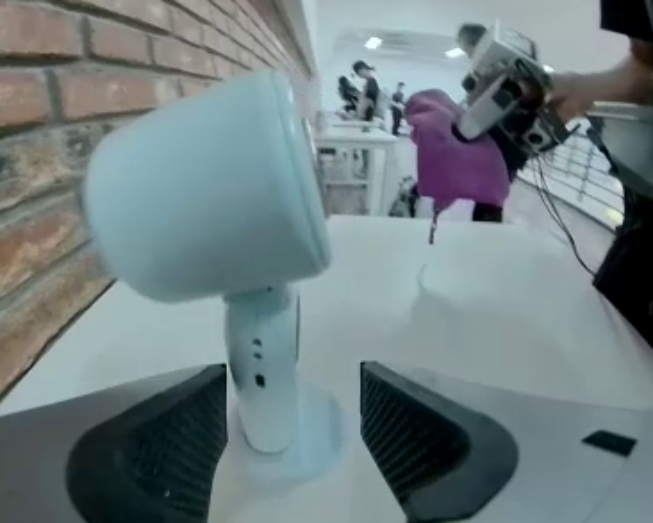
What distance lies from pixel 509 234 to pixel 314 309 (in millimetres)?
368

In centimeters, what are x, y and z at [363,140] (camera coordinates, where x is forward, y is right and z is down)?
(163.0, 24.6, -77.0)

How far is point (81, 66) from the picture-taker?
15.7cm

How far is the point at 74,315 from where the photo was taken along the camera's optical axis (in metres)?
0.193

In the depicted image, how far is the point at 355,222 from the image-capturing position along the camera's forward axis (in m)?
0.441

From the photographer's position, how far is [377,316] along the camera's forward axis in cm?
26.1

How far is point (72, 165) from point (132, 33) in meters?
0.195

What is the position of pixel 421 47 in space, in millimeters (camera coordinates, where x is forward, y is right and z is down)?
(3063, 1417, -2932)

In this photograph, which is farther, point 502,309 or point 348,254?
point 348,254

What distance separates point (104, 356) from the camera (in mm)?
181

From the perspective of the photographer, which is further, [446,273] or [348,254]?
[348,254]

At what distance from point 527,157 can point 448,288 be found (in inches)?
6.70

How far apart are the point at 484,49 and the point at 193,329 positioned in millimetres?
438

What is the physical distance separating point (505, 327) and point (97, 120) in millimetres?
463

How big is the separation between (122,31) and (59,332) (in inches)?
13.26

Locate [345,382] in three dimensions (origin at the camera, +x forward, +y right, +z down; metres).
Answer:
(0.200, 0.015, 0.092)

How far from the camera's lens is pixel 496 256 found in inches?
14.19

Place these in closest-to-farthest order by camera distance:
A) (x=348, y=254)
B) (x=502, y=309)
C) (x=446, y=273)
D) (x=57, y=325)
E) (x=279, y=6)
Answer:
1. (x=57, y=325)
2. (x=502, y=309)
3. (x=446, y=273)
4. (x=348, y=254)
5. (x=279, y=6)

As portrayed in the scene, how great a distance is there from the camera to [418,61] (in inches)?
124.19

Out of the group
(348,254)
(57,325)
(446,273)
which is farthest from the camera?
(348,254)

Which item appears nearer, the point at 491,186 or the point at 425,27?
the point at 491,186

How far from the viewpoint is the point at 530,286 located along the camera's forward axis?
0.302 meters

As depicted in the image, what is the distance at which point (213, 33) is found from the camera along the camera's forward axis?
422 mm
